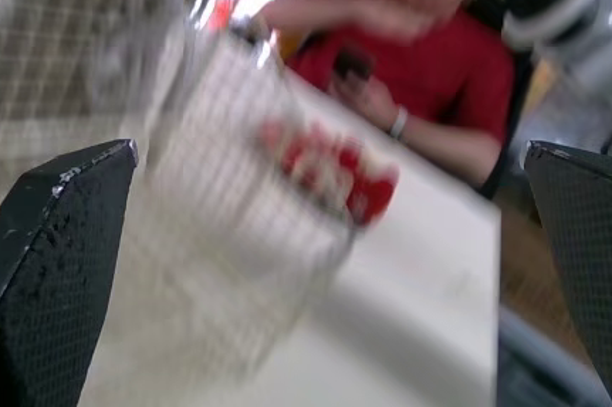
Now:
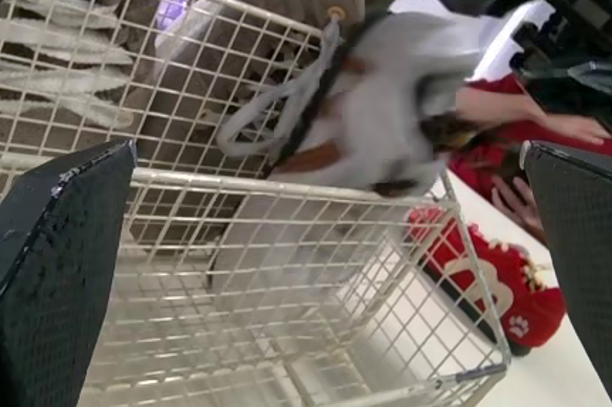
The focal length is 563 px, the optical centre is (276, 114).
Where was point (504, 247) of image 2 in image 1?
[343, 137]
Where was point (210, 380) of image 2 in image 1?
hidden
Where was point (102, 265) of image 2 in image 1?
on the gripper
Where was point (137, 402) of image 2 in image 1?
hidden
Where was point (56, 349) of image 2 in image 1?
on the gripper
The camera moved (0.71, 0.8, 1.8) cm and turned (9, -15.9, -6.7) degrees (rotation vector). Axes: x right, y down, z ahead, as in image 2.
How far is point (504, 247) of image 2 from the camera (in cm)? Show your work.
In image 1: (343, 137)
Lens distortion: small
Corrected for the turn = (343, 137) rotated by (-9, 15.9, 6.7) degrees = (506, 251)
Shift in y = 251 - 247 = 4 px, too small to triangulate
Depth by eye ≈ 48.0 cm
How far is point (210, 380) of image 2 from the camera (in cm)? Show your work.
In image 1: hidden, so can't triangulate
Depth by eye ≈ 28.4 cm
